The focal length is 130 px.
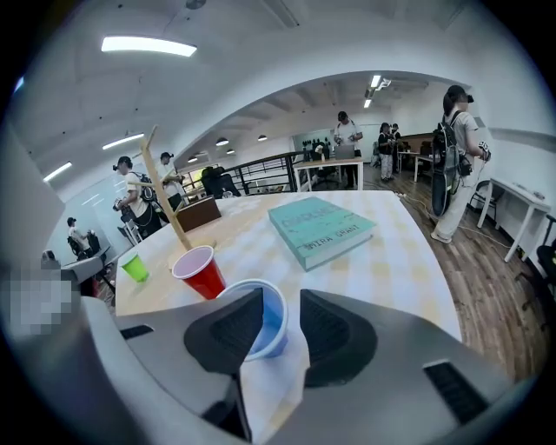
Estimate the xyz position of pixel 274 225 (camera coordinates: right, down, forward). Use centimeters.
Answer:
(-1.7, 0.2, 37.1)

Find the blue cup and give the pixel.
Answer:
[268,314]

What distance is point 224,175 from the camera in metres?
2.415

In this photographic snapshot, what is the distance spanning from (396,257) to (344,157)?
2482 millimetres

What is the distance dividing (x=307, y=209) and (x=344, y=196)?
8.88 inches

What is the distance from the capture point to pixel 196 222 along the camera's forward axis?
1.742 feet

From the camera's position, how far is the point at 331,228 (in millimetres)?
259

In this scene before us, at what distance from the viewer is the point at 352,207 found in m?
0.396

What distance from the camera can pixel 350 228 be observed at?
9.62 inches

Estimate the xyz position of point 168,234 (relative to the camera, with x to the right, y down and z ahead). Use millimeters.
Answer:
(-572, 47, 551)

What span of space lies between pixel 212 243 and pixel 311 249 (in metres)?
0.287

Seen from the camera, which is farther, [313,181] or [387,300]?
[313,181]

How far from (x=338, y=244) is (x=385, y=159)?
4468mm

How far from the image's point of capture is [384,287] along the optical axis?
160 millimetres

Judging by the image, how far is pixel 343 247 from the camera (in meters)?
0.231

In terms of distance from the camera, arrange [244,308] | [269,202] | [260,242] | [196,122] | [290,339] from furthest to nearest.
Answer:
1. [196,122]
2. [269,202]
3. [260,242]
4. [290,339]
5. [244,308]

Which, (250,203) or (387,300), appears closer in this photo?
(387,300)

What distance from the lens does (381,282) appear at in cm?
16.7
